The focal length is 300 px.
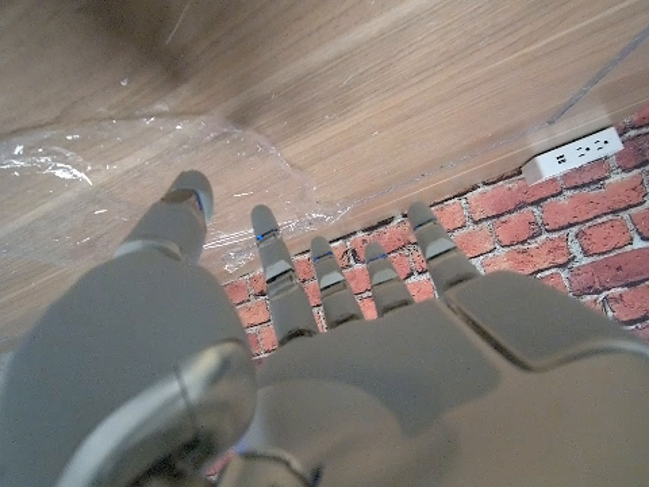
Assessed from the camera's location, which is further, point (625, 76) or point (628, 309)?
point (628, 309)

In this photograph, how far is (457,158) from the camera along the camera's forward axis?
468 millimetres

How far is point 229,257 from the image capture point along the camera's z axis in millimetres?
558

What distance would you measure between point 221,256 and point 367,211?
0.290 m

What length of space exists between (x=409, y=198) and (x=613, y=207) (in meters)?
0.440

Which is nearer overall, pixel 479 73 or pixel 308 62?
pixel 308 62

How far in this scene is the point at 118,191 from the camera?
0.221 metres

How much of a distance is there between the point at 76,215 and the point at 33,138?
0.338ft

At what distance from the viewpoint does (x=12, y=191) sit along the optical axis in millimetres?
178

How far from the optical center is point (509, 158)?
0.590m

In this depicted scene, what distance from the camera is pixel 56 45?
11.2cm

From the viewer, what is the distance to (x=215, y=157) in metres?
0.228

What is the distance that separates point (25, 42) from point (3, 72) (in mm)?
18

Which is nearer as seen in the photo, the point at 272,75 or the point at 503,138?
the point at 272,75

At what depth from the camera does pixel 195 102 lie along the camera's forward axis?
167 mm

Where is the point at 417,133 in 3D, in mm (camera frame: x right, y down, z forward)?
(95, -105, 324)

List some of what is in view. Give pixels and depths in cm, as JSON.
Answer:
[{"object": "wrap", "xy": [80, 161], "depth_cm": 17.4}]

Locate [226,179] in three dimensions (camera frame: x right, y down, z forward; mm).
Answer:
(-89, -53, 266)
